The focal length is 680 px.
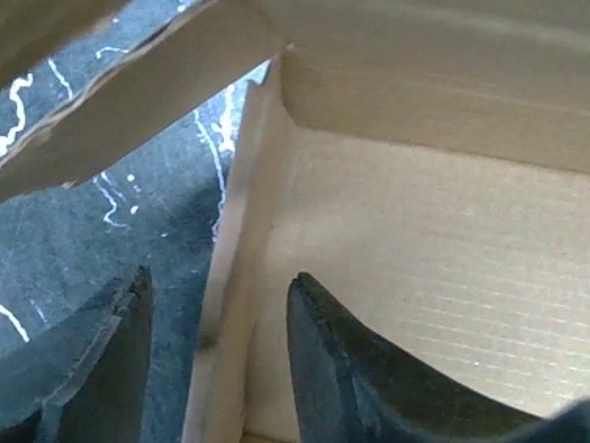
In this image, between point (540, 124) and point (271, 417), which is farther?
point (271, 417)

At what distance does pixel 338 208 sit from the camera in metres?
0.188

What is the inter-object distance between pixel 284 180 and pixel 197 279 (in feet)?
0.124

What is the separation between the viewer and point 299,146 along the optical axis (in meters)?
0.188

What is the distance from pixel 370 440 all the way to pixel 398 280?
0.119 metres

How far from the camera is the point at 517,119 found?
6.44 inches

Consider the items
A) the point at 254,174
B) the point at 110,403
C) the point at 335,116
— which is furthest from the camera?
the point at 335,116

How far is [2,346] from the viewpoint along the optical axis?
0.196 m

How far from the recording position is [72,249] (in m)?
0.195

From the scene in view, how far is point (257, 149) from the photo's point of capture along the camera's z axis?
0.155m

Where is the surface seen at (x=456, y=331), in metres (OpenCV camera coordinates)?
(0.043, 0.030, 0.189)

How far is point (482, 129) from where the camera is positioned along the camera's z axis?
0.172 m

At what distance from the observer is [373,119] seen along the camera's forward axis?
0.583ft

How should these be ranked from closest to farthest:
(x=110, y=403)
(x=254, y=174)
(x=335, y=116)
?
(x=110, y=403) < (x=254, y=174) < (x=335, y=116)

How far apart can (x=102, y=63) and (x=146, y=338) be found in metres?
0.097

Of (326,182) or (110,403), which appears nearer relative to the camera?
(110,403)

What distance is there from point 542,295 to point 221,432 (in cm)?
9.2

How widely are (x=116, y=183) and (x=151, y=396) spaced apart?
6.3 centimetres

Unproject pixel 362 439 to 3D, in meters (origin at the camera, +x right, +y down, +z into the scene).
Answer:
(0.007, 0.023, 0.073)

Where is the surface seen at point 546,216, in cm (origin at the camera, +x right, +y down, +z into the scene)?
(6.6, -0.1, 18.7)

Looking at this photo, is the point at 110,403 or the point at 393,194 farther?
the point at 393,194

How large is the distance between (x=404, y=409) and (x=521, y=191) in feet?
0.405

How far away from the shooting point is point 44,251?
0.195 meters
